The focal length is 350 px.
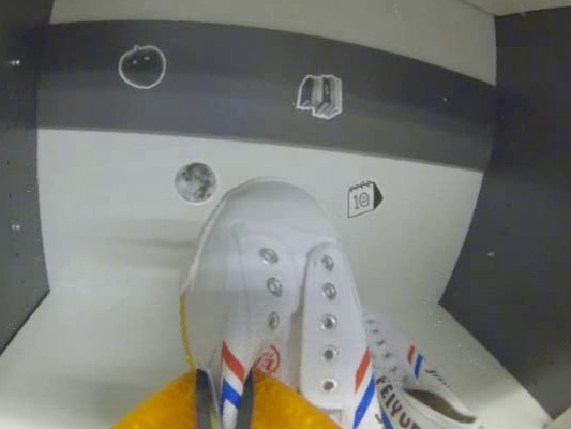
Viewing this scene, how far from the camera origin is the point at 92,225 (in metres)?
0.287

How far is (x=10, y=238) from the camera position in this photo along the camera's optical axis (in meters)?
0.205

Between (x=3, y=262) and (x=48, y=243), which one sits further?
(x=48, y=243)

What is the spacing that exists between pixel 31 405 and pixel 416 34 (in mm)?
493

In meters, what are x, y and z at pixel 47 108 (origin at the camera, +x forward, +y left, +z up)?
(0.233, 0.205, 0.106)

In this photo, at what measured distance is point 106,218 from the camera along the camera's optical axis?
0.947 feet

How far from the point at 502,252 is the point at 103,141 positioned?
0.454 meters

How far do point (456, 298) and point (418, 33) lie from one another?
14.24 inches

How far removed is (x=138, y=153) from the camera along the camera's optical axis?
0.274m

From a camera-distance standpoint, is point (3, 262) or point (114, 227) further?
point (114, 227)

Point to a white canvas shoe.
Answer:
(278, 300)

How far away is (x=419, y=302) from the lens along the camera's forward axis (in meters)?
0.425

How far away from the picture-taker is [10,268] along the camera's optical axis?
205 millimetres

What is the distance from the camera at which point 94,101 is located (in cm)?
24.6

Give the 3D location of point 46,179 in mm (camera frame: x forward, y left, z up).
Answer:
(256, 216, 35)

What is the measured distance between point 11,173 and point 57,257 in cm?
12.6

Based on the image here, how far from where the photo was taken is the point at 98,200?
0.920 ft
